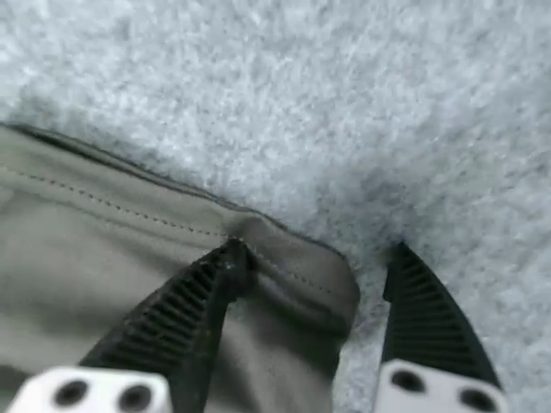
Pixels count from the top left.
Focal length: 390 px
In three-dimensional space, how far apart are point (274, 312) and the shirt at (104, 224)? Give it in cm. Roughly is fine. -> 6
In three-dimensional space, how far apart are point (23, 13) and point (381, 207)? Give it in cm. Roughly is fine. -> 10
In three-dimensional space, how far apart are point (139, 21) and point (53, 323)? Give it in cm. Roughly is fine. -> 10
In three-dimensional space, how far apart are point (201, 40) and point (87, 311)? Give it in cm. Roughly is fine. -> 10
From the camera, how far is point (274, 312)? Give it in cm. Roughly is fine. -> 13
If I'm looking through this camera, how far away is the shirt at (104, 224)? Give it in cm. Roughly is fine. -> 11
